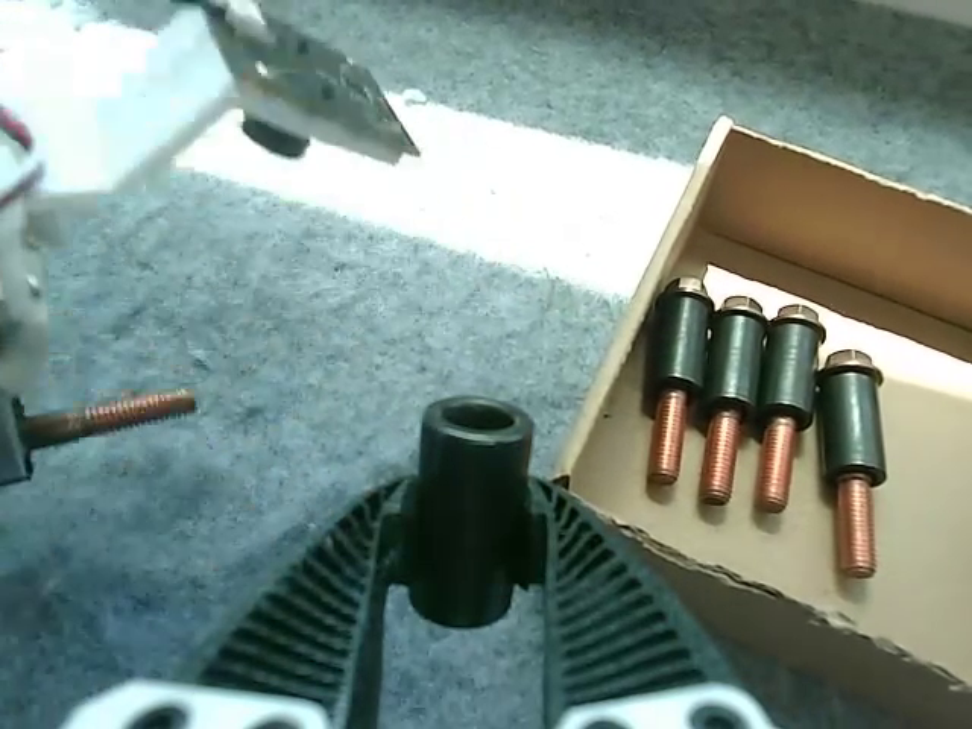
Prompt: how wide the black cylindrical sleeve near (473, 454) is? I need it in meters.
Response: 0.020 meters

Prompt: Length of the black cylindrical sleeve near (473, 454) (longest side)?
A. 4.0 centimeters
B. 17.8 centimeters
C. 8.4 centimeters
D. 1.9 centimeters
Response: A

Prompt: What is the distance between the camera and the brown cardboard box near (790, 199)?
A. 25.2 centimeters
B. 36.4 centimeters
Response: A

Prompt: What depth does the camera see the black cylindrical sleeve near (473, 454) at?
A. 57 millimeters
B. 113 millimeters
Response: B

